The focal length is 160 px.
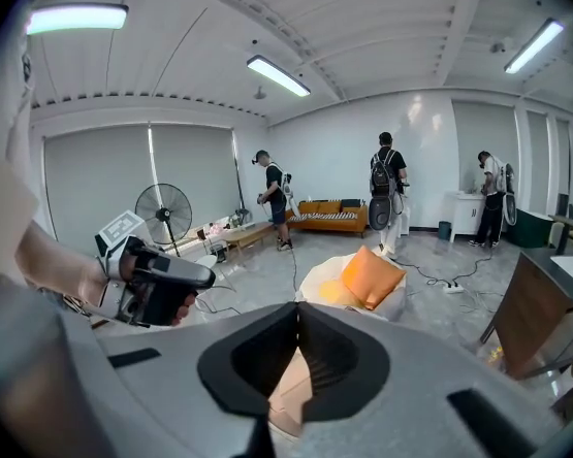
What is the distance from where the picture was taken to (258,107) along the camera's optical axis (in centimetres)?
308.9

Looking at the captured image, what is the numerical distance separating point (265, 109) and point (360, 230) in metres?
3.566

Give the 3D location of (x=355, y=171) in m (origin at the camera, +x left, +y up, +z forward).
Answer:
(-1.473, 1.234, 3.047)

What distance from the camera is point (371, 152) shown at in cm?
272.1

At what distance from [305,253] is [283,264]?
463 mm

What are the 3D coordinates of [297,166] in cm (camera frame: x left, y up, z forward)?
(-28.2, 160.9, 384.2)

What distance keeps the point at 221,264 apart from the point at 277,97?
3523 millimetres

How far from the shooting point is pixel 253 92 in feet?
7.898

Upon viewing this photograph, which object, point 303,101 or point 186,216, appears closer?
point 186,216

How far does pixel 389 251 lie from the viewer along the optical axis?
2033 millimetres

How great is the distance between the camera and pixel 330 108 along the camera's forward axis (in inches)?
113.20

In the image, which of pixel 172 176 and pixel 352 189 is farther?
pixel 352 189

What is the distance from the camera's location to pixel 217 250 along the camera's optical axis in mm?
3051

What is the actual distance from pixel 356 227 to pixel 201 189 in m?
3.152

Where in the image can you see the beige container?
(285, 393)

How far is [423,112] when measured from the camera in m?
1.843

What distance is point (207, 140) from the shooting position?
113.89 inches

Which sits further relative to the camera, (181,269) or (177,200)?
(177,200)
